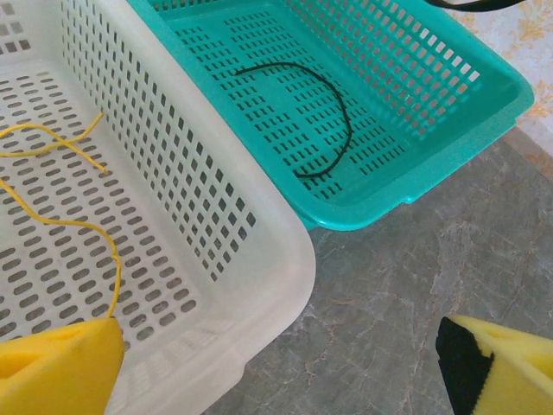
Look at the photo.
Input: To grab the teal basket at [430, 97], should the gripper move toward the left or right side of the image?
Output: Right.
Input: To slide the teal basket at [430, 97] away from the centre of the photo, which side of it should you push on, left or right?
Output: Left.
